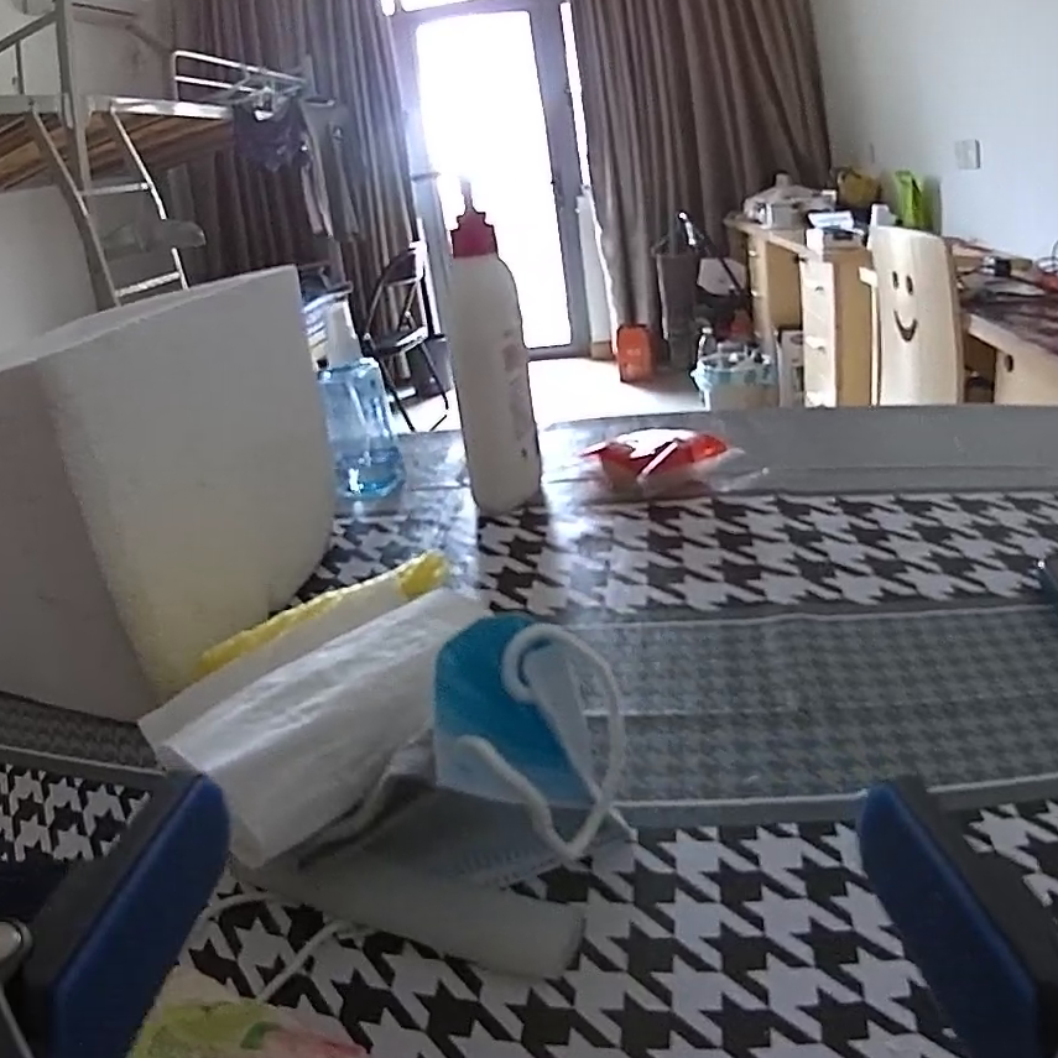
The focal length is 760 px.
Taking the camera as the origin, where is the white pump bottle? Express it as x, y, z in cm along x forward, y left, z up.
[40.5, 2.9, 10.8]
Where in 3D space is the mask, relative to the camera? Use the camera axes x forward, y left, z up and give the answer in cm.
[16.6, 0.6, -3.6]
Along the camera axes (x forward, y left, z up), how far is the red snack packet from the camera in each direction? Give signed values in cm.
[43.3, -6.2, 6.2]
